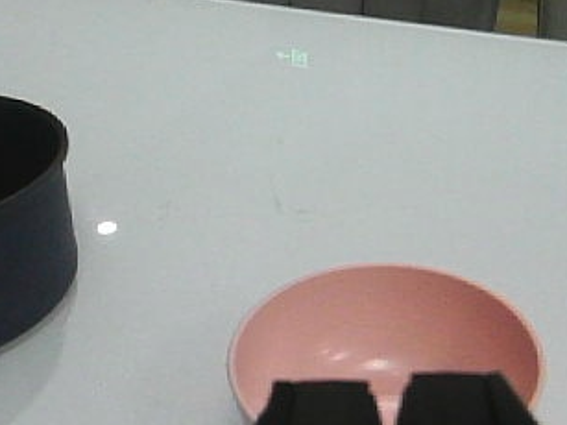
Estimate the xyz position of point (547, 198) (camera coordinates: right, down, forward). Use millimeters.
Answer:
(180, -9, 609)

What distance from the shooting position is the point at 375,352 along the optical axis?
43.7 cm

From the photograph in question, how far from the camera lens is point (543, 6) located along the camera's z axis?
1181mm

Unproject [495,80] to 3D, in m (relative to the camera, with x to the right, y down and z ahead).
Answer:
(0.188, -0.117, 0.791)

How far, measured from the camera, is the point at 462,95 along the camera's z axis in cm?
76.5

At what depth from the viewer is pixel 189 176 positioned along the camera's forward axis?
649 millimetres

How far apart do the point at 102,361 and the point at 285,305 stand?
0.113 m

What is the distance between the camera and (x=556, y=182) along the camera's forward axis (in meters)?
0.629

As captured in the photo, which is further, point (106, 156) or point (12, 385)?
point (106, 156)

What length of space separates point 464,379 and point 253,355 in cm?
28.9

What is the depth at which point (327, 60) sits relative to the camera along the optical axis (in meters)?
0.839

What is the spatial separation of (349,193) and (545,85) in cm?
25.8

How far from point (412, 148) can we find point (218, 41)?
28.9 cm

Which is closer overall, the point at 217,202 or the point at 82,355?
the point at 82,355

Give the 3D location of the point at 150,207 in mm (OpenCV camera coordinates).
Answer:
(-87, -3, 611)

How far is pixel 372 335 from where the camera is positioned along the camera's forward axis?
1.439 feet

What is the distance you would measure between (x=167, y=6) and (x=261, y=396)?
67.7cm

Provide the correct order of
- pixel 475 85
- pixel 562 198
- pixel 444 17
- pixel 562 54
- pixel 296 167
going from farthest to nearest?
pixel 444 17
pixel 562 54
pixel 475 85
pixel 296 167
pixel 562 198

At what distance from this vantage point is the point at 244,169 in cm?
65.9

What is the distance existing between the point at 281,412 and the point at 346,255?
44.5 centimetres

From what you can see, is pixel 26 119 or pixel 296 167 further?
pixel 296 167

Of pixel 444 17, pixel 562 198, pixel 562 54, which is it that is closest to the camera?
pixel 562 198

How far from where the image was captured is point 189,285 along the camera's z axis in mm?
534
